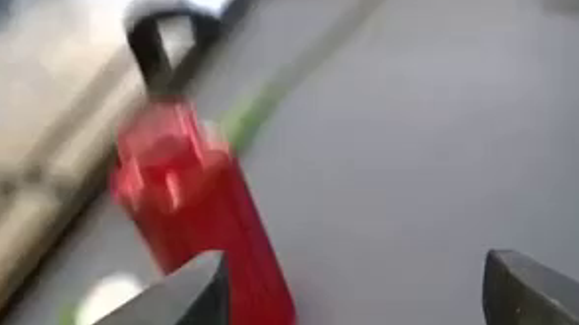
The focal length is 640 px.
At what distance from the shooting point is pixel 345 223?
15.13 inches

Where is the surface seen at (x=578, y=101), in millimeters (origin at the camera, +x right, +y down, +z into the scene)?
(188, -40, 412)

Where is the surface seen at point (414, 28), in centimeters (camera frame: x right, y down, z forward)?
(10.6, -11.3, 53.9)

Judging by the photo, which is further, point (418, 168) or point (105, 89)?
point (105, 89)

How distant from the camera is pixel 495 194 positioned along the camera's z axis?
1.214ft

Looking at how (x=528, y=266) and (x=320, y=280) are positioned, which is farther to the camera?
(x=320, y=280)

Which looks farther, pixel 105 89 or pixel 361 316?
pixel 105 89

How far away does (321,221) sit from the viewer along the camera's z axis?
1.283 feet

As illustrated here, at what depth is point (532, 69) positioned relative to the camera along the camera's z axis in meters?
0.452

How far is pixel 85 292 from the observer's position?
0.397 metres

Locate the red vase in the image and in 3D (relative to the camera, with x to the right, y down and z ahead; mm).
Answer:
(203, 229), at (-36, 28, 266)

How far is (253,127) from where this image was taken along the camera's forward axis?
1.595 ft

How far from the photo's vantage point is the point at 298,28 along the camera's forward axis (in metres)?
0.592

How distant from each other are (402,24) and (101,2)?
292.2 cm

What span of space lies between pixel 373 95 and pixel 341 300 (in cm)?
19.1

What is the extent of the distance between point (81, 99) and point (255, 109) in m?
2.134

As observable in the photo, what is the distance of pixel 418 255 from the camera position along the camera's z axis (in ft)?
1.149

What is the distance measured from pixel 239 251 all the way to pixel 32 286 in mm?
193
